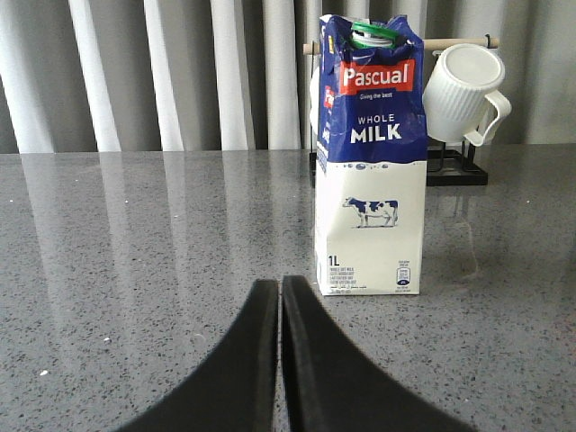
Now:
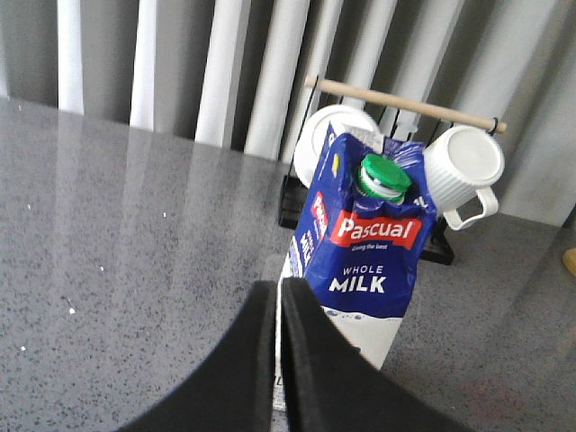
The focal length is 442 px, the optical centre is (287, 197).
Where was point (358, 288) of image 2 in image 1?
[377, 138]
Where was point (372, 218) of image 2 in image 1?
[369, 64]
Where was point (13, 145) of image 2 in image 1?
[67, 179]
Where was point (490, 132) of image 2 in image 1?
[485, 47]
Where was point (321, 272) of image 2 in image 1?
[339, 128]
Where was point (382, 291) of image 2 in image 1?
[399, 137]
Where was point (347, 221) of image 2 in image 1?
[349, 71]
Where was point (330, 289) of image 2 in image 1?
[352, 141]
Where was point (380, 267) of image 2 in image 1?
[391, 115]
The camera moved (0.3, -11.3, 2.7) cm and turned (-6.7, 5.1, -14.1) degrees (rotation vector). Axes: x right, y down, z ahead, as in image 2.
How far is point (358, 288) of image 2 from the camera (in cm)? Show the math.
Match in image 1: (377, 138)
Lens distortion: small
With the camera's turn undone = (377, 138) rotated by (6.7, -5.1, 14.1) degrees = (356, 105)
Parallax in y = 105 − 288 = -183 px
Pixels from centre = 105 − 197 = -92 px
Depth = (focal length × move down − pixels from centre × move ahead) / parallax = (442 × (-11.3) − (-92) × 2.7) / (-183) = (-4994.6 − (-248.4)) / (-183) = -4746.2 / (-183) = 25.9 cm
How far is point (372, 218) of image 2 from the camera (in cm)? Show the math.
Match in image 1: (369, 64)
Lens distortion: small
With the camera's turn undone = (369, 64) rotated by (6.7, -5.1, 14.1) degrees = (369, 29)
Parallax in y = 29 − 218 = -189 px
Pixels from centre = 29 − 197 = -168 px
Depth = (focal length × move down − pixels from centre × move ahead) / parallax = (442 × (-11.3) − (-168) × 2.7) / (-189) = (-4994.6 − (-453.6)) / (-189) = -4541 / (-189) = 24.0 cm
